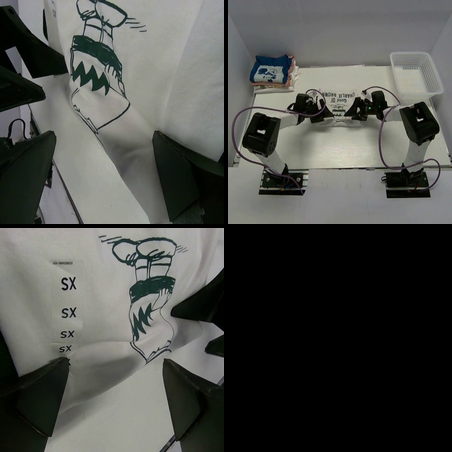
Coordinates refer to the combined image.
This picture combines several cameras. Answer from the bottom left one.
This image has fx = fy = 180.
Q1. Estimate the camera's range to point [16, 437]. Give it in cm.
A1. 8.2 centimetres

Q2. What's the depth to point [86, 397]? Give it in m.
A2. 0.182 metres

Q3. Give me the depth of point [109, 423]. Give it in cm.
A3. 22.2 centimetres

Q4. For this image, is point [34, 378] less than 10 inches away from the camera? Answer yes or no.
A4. yes

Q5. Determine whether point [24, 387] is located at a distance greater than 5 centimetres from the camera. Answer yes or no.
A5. yes

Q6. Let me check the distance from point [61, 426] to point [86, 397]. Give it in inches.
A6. 1.3 inches

